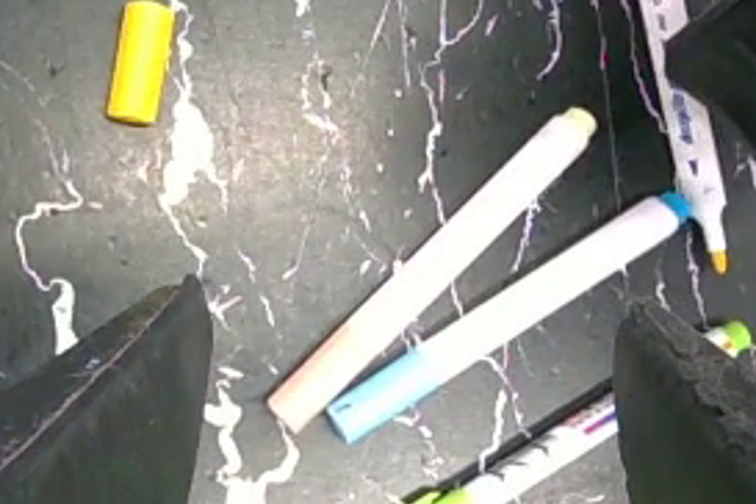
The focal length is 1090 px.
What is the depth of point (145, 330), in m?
0.12
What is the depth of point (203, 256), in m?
0.29
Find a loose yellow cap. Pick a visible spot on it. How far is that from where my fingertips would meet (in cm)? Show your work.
Where the fingertips would meet: pixel (404, 317), depth ≈ 14.9 cm
Loose yellow cap: pixel (139, 62), depth ≈ 27.7 cm
Ahead = object depth - fingertip depth = 27.7 - 14.9 = 12.8 cm
Right of the fingertips ≈ -6.9 cm
Down from the fingertips ≈ -4.9 cm
Straight-line distance = sqrt(ahead^2 + right^2 + down^2) = sqrt(12.8^2 + (-6.9)^2 + (-4.9)^2) = 15.3 cm
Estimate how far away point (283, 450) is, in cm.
29.3
